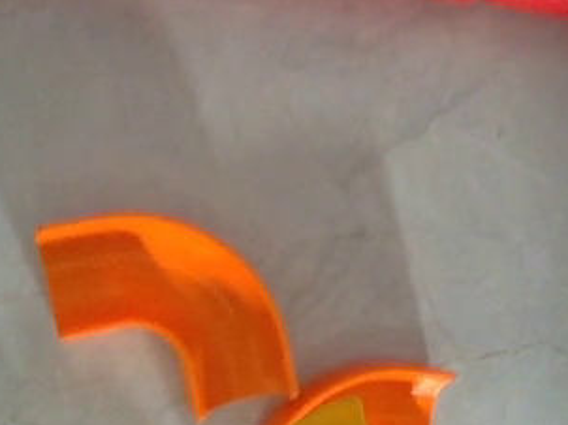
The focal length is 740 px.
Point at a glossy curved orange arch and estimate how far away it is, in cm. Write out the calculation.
Pixel: (151, 273)
Endpoints: (64, 336), (266, 288)
Span in pixels = sqrt((266 - 64)^2 + (336 - 288)^2) = 208 px
True span ≈ 5.8 cm
Depth = focal length * true span / span in pixels = 740 * 5.8 / 208 = 20.6 cm
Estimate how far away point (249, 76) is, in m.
0.23
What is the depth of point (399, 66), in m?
0.25
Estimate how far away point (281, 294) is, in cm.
23.8
